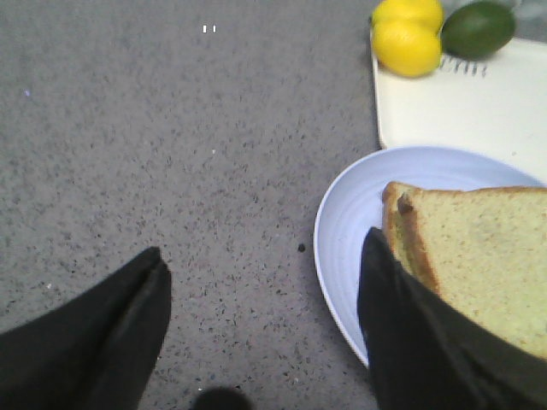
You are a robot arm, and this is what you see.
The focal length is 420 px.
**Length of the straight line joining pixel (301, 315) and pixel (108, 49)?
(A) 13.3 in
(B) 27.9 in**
A

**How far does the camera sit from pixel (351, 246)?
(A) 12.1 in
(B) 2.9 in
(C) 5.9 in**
A

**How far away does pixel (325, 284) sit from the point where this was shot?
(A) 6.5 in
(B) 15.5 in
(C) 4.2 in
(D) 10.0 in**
D

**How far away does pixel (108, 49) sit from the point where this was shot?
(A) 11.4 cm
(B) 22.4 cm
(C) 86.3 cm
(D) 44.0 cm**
D

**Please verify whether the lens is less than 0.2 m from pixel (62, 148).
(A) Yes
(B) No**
B

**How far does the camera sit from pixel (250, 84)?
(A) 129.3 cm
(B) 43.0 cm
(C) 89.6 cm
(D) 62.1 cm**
B

